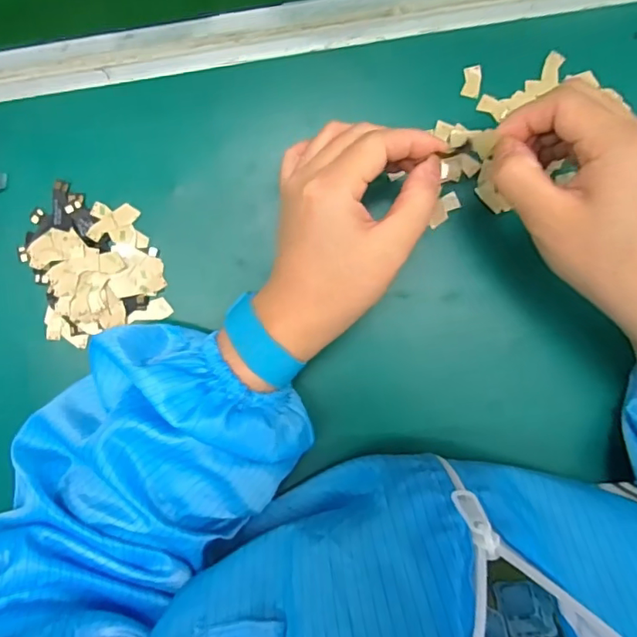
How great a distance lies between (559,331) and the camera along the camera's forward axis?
36.0 centimetres

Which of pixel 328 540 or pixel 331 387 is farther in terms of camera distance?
pixel 331 387

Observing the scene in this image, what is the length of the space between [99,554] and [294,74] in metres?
0.313

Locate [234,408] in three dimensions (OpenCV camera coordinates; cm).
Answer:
(-4.6, 4.7, 28.7)

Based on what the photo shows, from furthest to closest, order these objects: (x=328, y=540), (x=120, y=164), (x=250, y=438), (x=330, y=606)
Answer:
(x=120, y=164) → (x=250, y=438) → (x=328, y=540) → (x=330, y=606)

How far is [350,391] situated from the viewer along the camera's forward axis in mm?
369

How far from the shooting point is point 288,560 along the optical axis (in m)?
0.263

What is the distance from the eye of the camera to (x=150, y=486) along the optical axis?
0.964 feet

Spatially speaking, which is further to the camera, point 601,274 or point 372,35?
point 372,35

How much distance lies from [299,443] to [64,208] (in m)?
0.222

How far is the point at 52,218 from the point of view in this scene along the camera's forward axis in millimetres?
345

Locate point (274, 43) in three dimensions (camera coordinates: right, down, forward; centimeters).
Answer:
(-3.1, -18.8, 34.5)

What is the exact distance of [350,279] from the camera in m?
0.278

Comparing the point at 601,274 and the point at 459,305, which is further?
the point at 459,305

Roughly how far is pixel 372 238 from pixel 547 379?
169mm

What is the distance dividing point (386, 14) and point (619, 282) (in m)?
0.224

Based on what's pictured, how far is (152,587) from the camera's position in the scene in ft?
0.951

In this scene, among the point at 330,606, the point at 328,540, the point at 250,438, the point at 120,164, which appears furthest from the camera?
the point at 120,164

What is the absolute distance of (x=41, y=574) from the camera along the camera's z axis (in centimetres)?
26.1

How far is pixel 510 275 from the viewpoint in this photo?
13.91 inches

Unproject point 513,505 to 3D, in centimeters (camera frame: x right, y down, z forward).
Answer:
(9.0, 8.6, 27.3)

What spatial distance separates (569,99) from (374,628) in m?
0.256

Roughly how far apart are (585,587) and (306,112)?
0.978 feet
